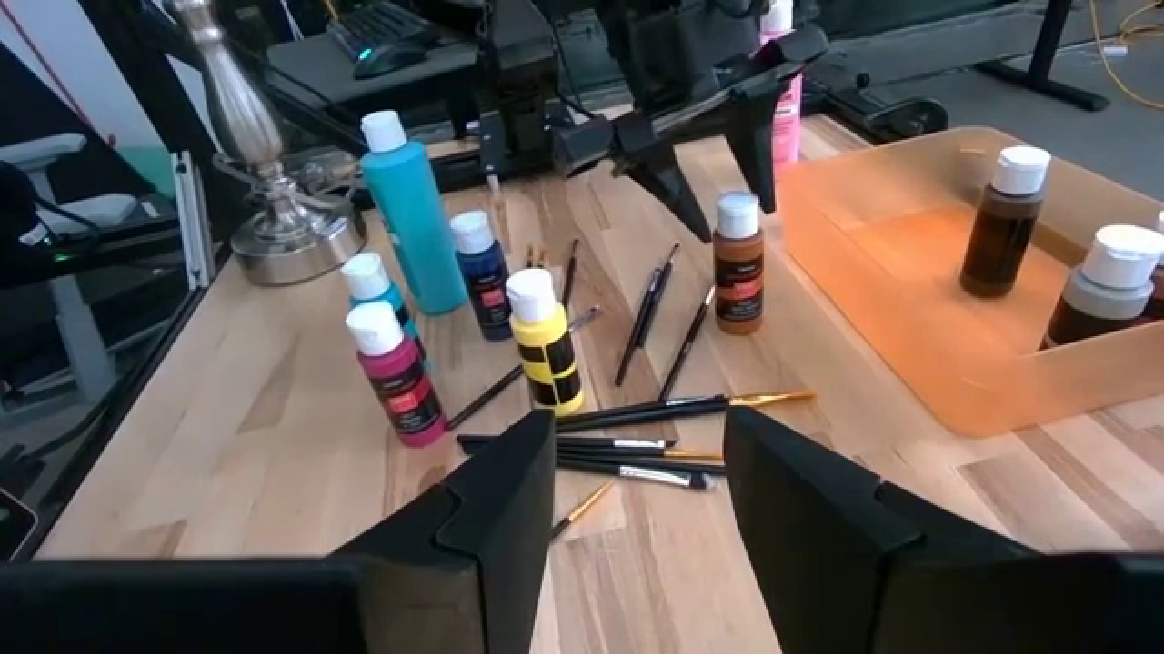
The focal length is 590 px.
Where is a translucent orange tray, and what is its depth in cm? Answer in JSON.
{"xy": [879, 202], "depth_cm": 50.5}
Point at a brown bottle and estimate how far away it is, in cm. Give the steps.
Location: (737, 244)
Edges: (715, 263), (762, 263)
Apparent span = 762 - 715 = 47 px
Real span ≈ 3.1 cm
Depth = focal length * real span / apparent span = 590 * 3.1 / 47 = 38.9 cm
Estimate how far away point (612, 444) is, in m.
0.359
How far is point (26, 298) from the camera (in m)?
1.068
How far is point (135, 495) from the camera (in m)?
0.390
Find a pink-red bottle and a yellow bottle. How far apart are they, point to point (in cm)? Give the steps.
Pink-red bottle: at (390, 353), depth ≈ 34.3 cm
Yellow bottle: at (539, 324), depth ≈ 34.4 cm
Gap in the image plane ≈ 8.9 cm
Depth gap = 34.4 - 34.3 = 0.1 cm
Total distance = sqrt(gap in the image plane^2 + depth gap^2) = sqrt(8.9^2 + 0.1^2) = 8.9 cm
